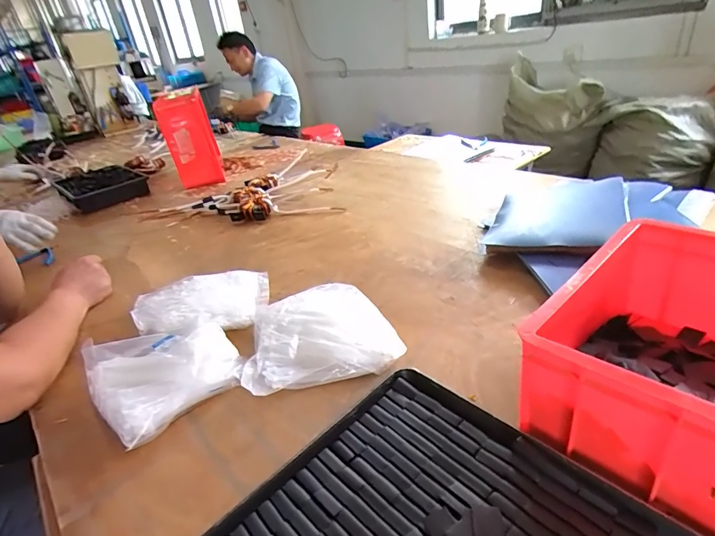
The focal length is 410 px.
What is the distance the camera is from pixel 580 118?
2.26 m

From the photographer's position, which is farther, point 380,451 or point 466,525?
point 380,451

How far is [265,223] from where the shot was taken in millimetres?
1063

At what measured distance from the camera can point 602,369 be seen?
0.33 meters

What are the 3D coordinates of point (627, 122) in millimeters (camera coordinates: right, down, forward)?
(1316, -709, 2012)

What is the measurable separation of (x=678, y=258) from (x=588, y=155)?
2122mm

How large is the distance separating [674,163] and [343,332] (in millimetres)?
2074

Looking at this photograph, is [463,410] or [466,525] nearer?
[466,525]

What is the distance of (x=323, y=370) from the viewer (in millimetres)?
548

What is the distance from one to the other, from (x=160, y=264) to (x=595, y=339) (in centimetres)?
89.2

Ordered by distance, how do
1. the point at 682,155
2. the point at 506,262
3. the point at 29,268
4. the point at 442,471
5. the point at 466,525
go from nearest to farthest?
the point at 466,525 → the point at 442,471 → the point at 506,262 → the point at 29,268 → the point at 682,155

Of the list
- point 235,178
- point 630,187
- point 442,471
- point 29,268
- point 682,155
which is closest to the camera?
point 442,471

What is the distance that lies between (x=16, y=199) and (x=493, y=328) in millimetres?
1807

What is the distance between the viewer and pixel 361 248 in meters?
0.88

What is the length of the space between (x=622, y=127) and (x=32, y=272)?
244.0 cm

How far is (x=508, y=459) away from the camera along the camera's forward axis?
409 millimetres

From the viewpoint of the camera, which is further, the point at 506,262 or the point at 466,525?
the point at 506,262

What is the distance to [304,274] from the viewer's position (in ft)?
2.69

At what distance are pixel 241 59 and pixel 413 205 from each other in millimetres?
1645

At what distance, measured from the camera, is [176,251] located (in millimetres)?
1013

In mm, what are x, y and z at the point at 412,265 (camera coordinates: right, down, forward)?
(105, -4, 789)

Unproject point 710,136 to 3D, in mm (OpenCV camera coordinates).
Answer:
(1551, -579, 1816)

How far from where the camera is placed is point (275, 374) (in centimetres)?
56.2
